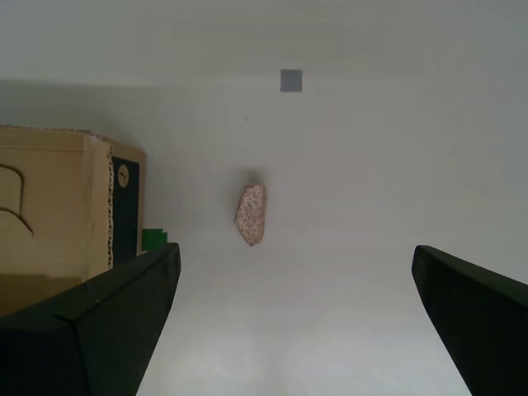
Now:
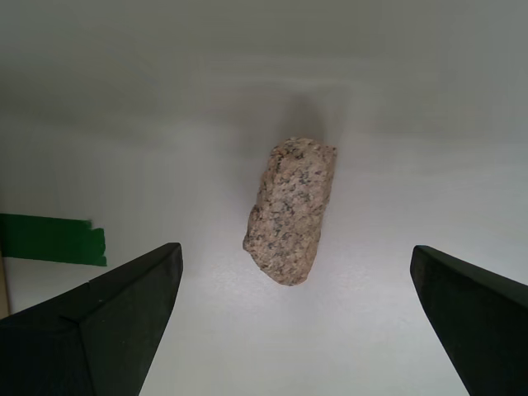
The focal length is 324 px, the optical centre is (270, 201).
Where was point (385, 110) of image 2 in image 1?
[284, 173]
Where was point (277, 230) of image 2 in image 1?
[246, 214]
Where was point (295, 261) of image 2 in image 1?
[254, 230]
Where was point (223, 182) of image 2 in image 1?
[223, 206]
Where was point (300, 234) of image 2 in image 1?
[255, 217]
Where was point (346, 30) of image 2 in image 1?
[267, 147]
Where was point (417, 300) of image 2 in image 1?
[311, 254]
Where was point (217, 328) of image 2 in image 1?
[220, 280]
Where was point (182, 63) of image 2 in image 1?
[207, 160]
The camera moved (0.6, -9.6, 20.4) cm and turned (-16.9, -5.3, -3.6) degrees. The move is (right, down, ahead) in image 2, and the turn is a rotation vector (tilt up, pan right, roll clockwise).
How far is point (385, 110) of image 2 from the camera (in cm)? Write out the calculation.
Match in image 1: (284, 173)
Lens distortion: small
Without the rotation = (284, 173) rotated by (16.9, 5.3, 3.6) degrees = (322, 72)
Parallax in x = 322 - 385 = -63 px
Pixels from centre = 322 - 270 = 52 px
Depth = (focal length · move right - pixels from centre · move ahead) / parallax = (324 · 0.6 - 52 · 20.4) / (-63) = (194.4 - 1060.8) / (-63) = -866.4 / (-63) = 13.8 cm
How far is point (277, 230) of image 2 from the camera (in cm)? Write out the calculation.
Match in image 1: (246, 214)
Lens distortion: small
Without the rotation = (246, 214) rotated by (16.9, 5.3, 3.6) degrees = (278, 116)
Parallax in y = 116 - 230 = -114 px
Pixels from centre = 116 - 201 = -85 px
Depth = (focal length · move down - pixels from centre · move ahead) / parallax = (324 · (-9.6) - (-85) · 20.4) / (-114) = (-3110.4 - (-1734)) / (-114) = -1376.4 / (-114) = 12.1 cm
